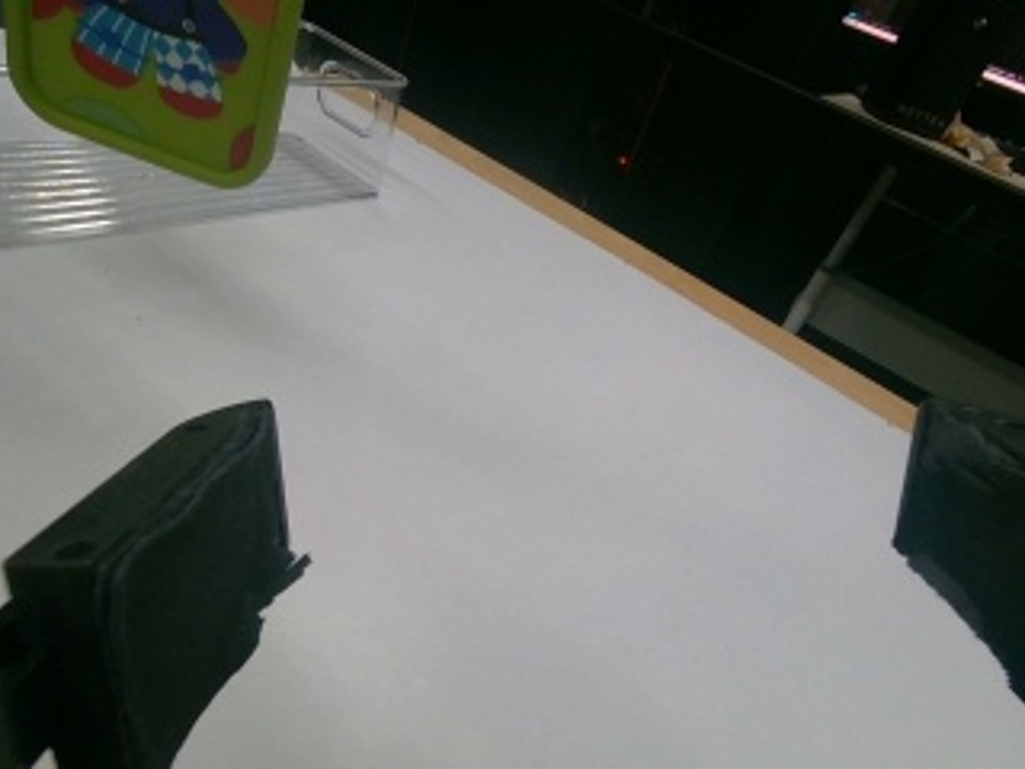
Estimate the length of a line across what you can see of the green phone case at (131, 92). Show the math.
Real size ~ 7.8 cm
Edges: (20, 92), (283, 92)
Size in pixels = 283 - 20 = 263 px
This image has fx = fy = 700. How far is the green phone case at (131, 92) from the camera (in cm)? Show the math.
Depth = focal length * real size / size in pixels = 700 * 7.8 / 263 = 20.8 cm
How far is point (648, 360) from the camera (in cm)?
38.8
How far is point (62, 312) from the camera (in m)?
0.266
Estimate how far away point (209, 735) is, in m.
0.167
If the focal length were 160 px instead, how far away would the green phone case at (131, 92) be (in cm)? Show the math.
Depth = focal length * real size / size in pixels = 160 * 7.8 / 263 = 4.7 cm
